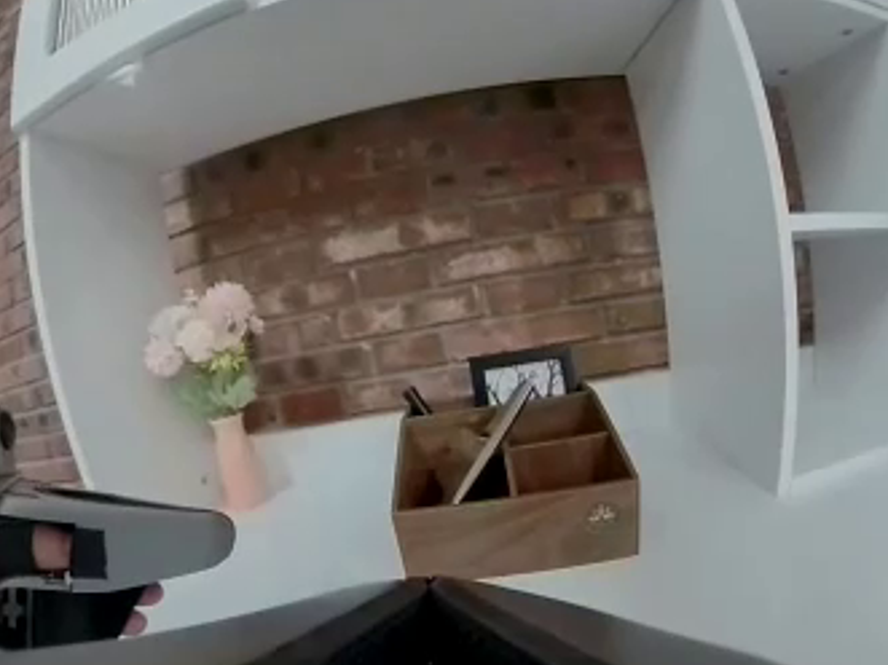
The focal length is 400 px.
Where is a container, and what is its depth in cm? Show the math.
Pixel: (513, 532)
Edges: (502, 406), (526, 573)
Size in pixels = sqrt((526 - 502)**2 + (573 - 406)**2) = 169 px
Physical size ~ 14.0 cm
Distance from the camera = focal length * physical size / size in pixels = 400 * 14.0 / 169 = 33.1 cm
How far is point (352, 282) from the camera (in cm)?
61.3
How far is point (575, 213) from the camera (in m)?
0.569
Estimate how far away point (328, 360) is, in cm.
64.1
